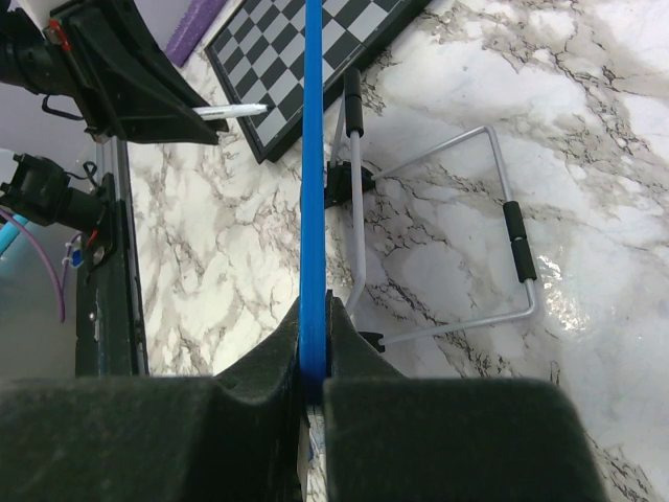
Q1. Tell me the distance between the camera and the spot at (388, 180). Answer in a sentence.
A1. The distance between the lens and the spot at (388, 180) is 35.1 cm.

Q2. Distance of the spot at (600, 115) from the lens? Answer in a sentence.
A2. From the lens, the spot at (600, 115) is about 26.4 cm away.

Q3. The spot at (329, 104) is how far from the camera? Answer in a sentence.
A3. The camera is separated from the spot at (329, 104) by 42.6 cm.

